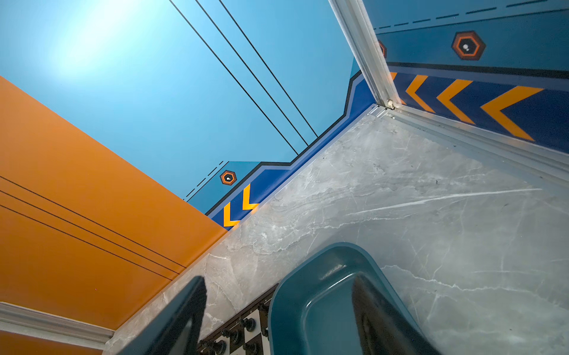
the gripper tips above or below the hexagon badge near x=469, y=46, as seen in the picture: Below
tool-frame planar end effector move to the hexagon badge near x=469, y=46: Right: 27.6 cm / up: 10.9 cm
